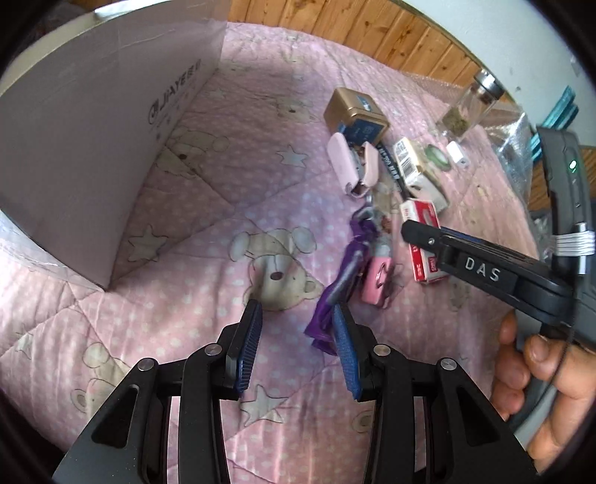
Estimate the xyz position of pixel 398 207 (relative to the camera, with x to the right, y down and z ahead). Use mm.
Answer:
(98, -38, 202)

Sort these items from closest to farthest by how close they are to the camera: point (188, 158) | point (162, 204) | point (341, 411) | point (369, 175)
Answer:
point (341, 411), point (162, 204), point (188, 158), point (369, 175)

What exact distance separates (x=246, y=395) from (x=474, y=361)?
0.711 ft

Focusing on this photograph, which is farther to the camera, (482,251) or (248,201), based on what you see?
(248,201)

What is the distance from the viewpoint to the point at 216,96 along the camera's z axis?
201mm

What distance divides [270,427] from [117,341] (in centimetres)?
10.0

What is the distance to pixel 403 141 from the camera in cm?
20.8

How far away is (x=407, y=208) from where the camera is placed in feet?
0.62

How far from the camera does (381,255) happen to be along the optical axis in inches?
6.10

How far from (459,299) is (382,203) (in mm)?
124

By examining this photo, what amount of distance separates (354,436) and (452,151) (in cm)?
43.8

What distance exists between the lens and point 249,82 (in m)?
0.23

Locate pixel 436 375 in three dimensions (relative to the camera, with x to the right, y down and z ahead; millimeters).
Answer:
(50, 46, 61)

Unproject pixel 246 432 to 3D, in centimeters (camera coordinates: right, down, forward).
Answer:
(-2.7, 10.3, 9.5)

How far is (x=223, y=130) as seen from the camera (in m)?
0.18

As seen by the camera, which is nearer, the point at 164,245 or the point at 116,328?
the point at 116,328

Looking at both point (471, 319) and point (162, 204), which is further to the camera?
point (471, 319)

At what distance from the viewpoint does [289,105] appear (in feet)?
0.74

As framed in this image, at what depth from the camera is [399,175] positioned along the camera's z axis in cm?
20.6

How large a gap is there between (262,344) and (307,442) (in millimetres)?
69

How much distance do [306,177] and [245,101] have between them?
121mm

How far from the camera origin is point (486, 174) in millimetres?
372

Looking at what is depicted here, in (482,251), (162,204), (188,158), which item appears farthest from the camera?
(188,158)
